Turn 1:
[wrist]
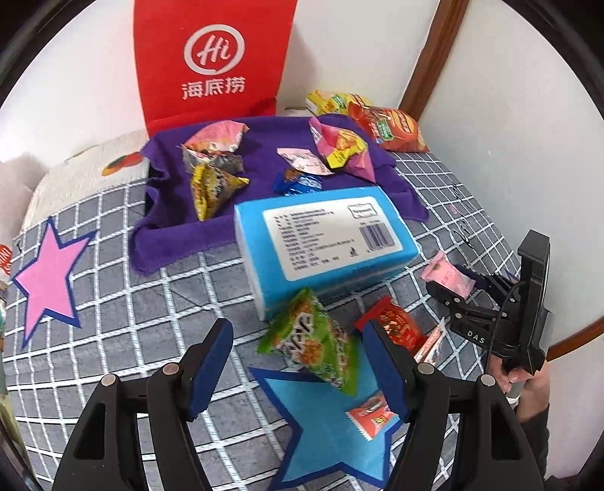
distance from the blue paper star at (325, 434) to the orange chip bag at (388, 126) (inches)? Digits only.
18.9
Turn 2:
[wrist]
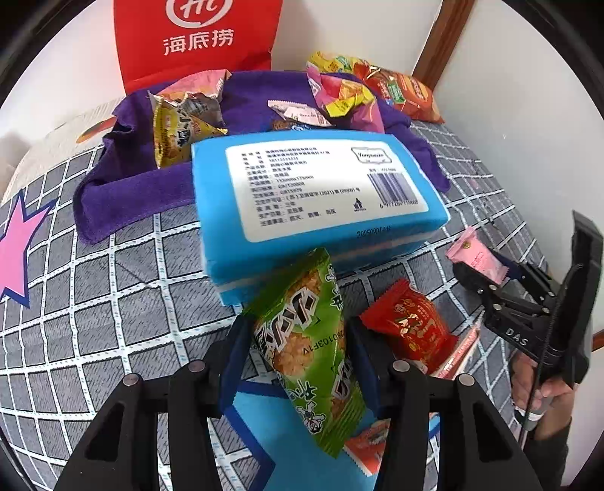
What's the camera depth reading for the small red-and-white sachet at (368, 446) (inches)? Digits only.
3.9
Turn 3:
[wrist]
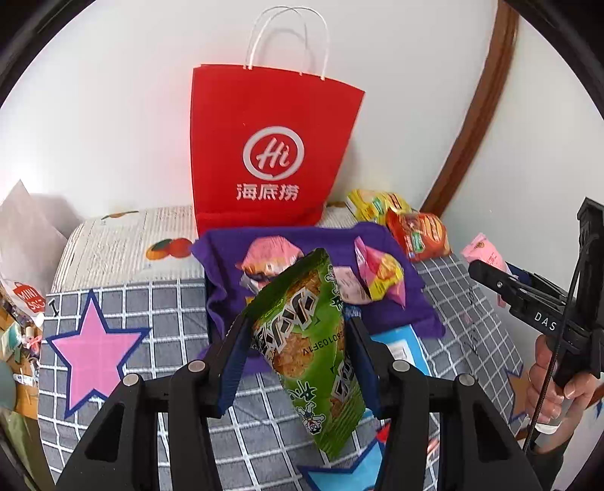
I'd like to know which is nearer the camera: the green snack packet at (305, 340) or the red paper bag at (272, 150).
green snack packet
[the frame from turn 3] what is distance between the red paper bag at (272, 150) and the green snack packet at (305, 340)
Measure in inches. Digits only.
10.5
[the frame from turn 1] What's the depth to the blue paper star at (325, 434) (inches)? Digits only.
5.9
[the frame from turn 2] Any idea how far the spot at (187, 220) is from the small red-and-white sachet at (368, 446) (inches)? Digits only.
7.6
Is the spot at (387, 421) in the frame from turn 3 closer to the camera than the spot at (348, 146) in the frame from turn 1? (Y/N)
Y
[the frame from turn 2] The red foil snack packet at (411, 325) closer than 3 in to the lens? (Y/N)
N
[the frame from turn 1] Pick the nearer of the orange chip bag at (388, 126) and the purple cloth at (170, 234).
purple cloth
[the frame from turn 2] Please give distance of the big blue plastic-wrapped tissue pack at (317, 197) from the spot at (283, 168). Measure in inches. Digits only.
1.0
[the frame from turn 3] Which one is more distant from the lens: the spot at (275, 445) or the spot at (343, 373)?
spot at (275, 445)
